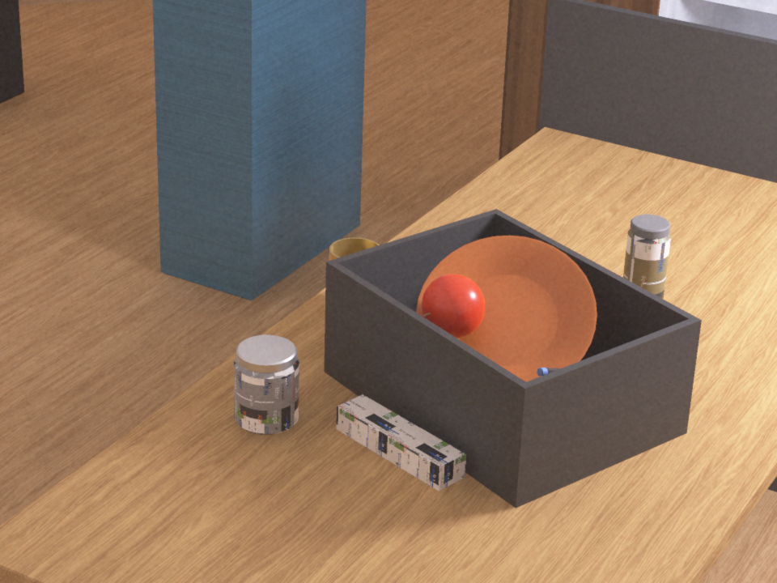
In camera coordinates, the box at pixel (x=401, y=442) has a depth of 2.22 m.
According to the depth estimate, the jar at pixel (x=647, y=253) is 2.55 m from the camera.
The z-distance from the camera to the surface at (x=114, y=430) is 3.43 m.
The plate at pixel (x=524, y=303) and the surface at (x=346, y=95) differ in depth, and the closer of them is the plate at pixel (x=524, y=303).
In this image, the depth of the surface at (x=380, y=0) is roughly 5.78 m.
